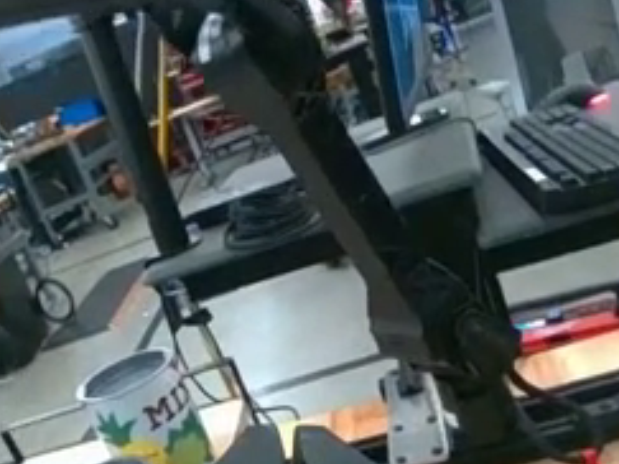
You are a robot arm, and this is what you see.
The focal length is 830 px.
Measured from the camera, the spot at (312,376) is 9.9 ft away.
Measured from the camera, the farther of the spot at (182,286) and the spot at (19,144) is the spot at (19,144).
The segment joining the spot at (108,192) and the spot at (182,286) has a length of 15.4 ft.
